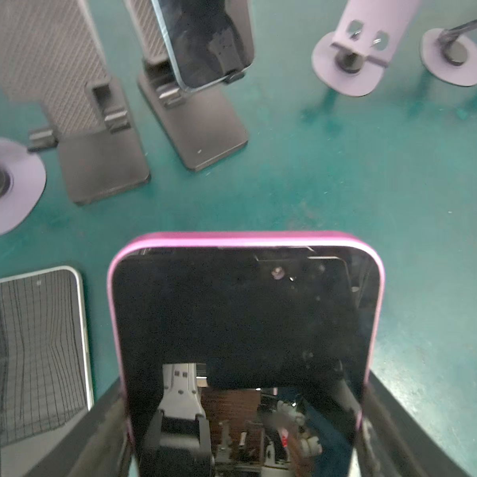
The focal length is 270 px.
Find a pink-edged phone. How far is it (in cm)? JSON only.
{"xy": [245, 315], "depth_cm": 7.0}
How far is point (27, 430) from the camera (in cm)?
18.6
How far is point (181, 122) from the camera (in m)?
0.260
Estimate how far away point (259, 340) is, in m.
0.072
